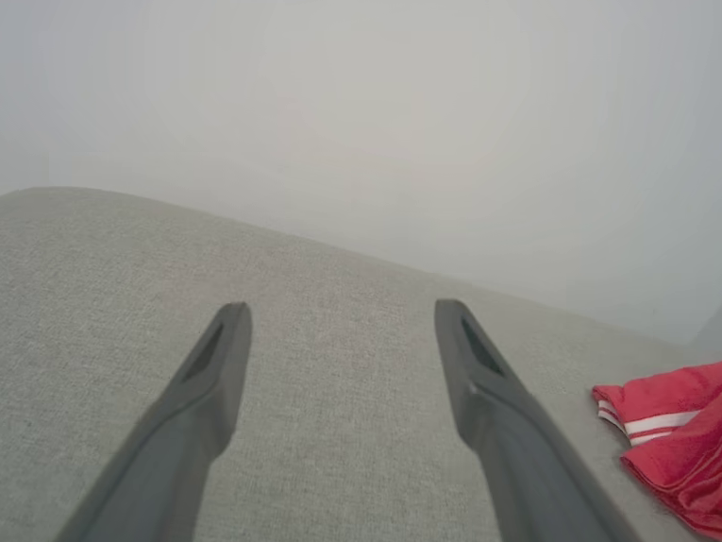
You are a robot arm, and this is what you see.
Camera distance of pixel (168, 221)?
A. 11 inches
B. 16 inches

B

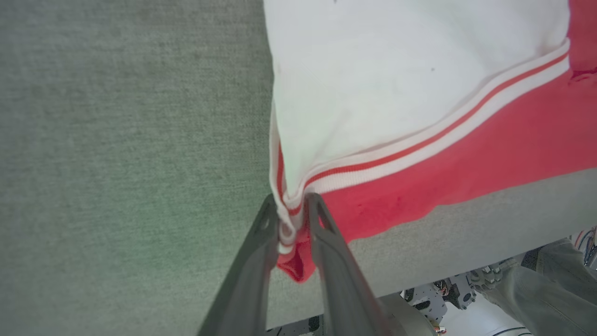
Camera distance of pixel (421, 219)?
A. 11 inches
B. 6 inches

B

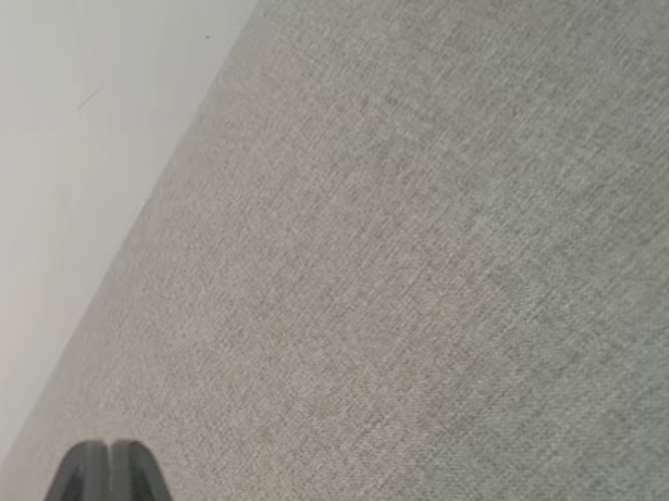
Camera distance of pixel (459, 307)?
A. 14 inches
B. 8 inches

B

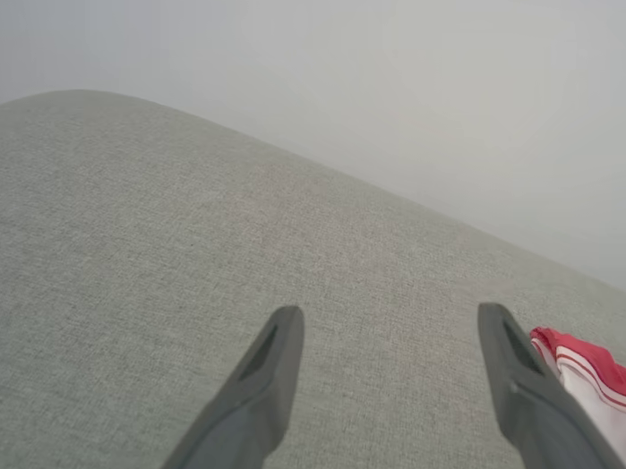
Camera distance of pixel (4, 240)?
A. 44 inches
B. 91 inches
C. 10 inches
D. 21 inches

C

